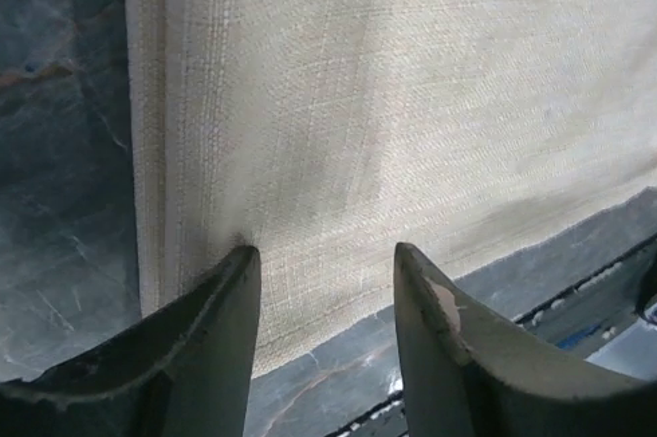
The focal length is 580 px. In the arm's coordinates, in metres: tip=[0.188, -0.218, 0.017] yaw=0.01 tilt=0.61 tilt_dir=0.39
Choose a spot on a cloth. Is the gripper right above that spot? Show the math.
Cloth: at (440, 34)
Going straight down, the gripper lands at: (303, 236)
Gap right in the image ~ 0.041 m
Gap up in the image ~ 0.048 m
Image right, in the arm's axes = (cos(yaw), sin(yaw)) = (cos(0.01), sin(0.01)) = (1.000, 0.010)
Image up, in the arm's axes = (-sin(yaw), cos(yaw)) = (-0.010, 1.000)
Move = gap right * image right + gap up * image up = 0.041 * (1.000, 0.010) + 0.048 * (-0.010, 1.000) = (0.041, 0.048) m
New position = tip + move = (0.188, -0.218) + (0.041, 0.048) = (0.229, -0.170) m
Distance to move = sqrt(0.041**2 + 0.048**2) = 0.063 m
Lined up (within 0.02 m)? 0.063 >= 0.02, so no
